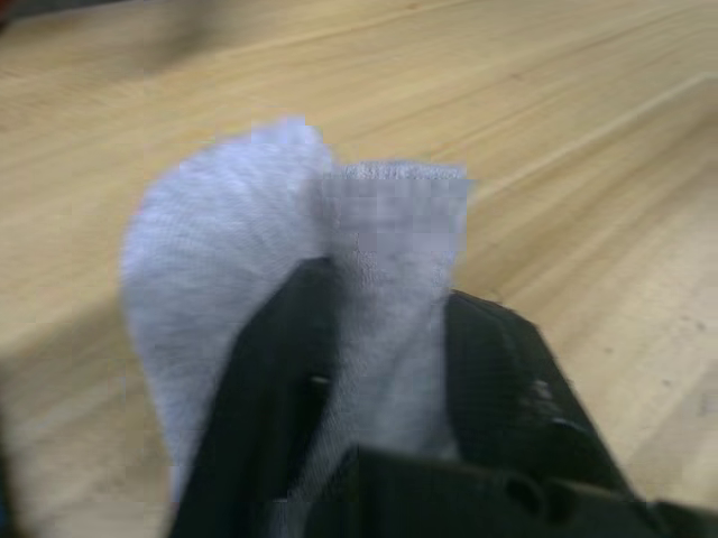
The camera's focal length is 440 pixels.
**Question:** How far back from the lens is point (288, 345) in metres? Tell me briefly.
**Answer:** Looks like 0.071 metres.

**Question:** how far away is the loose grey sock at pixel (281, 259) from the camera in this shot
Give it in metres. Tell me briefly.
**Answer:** It's roughly 0.105 metres from the lens.

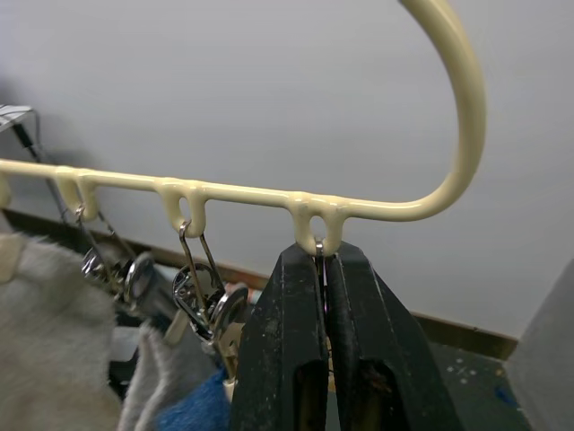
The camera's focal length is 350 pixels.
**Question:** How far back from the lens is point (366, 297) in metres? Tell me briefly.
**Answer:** Looks like 0.072 metres.

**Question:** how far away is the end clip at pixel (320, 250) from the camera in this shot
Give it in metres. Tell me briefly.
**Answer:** It's roughly 0.092 metres from the lens.

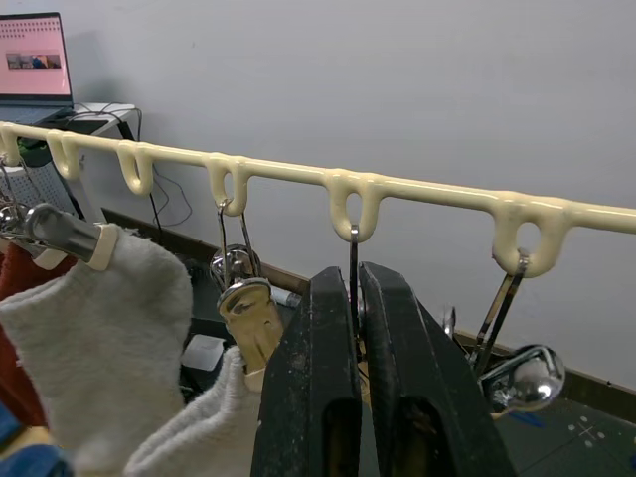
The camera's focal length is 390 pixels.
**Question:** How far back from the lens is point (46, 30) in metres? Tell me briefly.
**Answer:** Looks like 0.998 metres.

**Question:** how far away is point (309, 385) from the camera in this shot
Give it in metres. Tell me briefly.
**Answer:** It's roughly 0.063 metres from the lens.

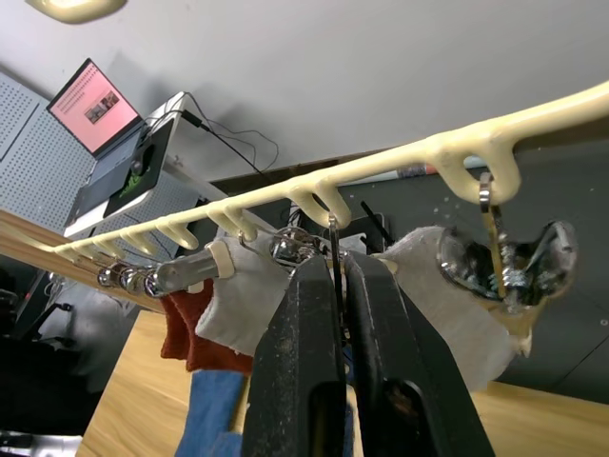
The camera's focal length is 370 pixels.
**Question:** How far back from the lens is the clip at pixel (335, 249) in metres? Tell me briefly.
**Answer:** Looks like 0.103 metres.

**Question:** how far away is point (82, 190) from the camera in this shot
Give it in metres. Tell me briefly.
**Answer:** It's roughly 1.376 metres from the lens.

